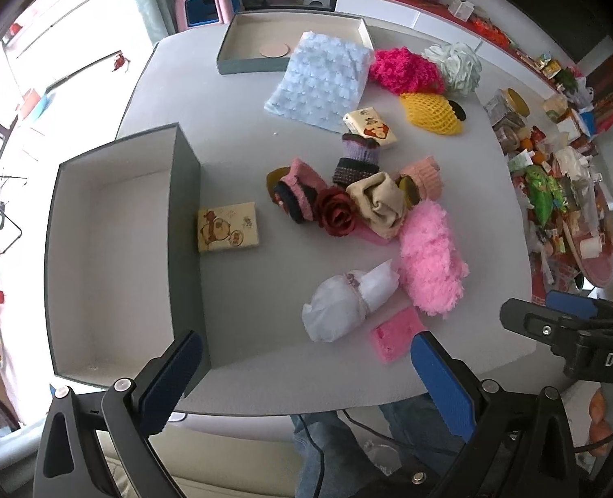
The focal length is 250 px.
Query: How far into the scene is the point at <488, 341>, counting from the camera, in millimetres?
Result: 315
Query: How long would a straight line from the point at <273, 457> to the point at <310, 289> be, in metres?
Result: 0.71
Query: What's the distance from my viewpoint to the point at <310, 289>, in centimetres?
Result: 30
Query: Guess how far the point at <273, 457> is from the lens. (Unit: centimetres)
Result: 61
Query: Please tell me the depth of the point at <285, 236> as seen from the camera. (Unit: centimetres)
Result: 31
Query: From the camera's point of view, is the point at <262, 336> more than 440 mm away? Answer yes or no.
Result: No
